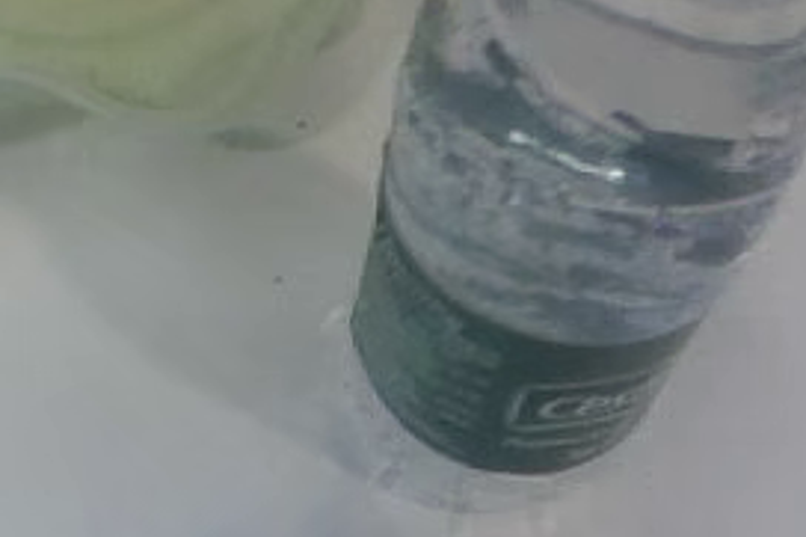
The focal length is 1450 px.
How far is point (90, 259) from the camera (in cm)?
32.4
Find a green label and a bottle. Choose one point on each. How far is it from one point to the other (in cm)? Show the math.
Green label: at (505, 399), depth: about 24.7 cm
Bottle: at (611, 84), depth: about 18.8 cm
Gap across the image: about 4.1 cm
Depth gap = 24.7 - 18.8 = 5.9 cm
Distance = sqrt(gap across the image^2 + depth gap^2) = sqrt(4.1^2 + 5.9^2) = 7.2 cm
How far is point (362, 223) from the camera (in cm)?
33.2
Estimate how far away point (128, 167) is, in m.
0.336
